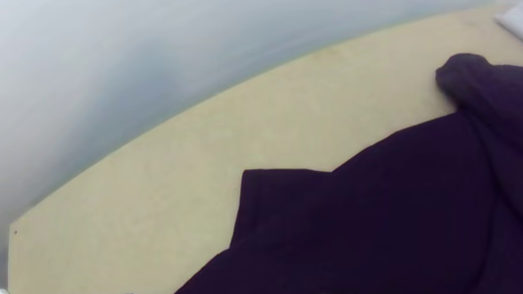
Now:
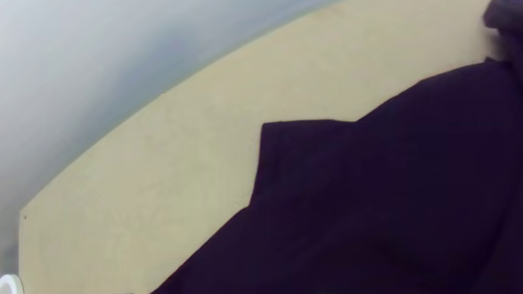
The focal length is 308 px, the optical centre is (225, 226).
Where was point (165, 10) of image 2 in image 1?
[165, 38]
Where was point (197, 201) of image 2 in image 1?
[189, 235]
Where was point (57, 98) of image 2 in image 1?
[53, 116]
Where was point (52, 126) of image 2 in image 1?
[45, 143]
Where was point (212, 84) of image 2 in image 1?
[207, 119]
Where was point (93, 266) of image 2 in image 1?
[85, 289]
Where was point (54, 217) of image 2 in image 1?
[46, 237]
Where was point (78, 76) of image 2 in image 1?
[75, 96]
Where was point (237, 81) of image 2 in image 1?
[232, 119]
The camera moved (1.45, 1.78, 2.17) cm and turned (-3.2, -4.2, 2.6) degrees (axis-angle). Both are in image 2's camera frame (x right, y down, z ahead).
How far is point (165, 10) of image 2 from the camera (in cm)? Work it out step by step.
In image 1: (165, 38)
Lens distortion: too large to triangulate
Depth by eye ≈ 38.5 cm
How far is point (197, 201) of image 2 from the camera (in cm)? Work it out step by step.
In image 1: (189, 235)
Lens distortion: small
Without the rotation = (189, 235) rotated by (3.2, 4.2, -2.6) degrees = (212, 219)
Disparity in y = 219 - 201 = 18 px
Pixels from centre = 219 - 226 = -7 px
Depth = (focal length · move down - pixels from centre · move ahead) / disparity = (308 · 1.78 - (-7) · 2.17) / 18 = (548.24 - (-15.19)) / 18 = 563.43 / 18 = 31.3 cm
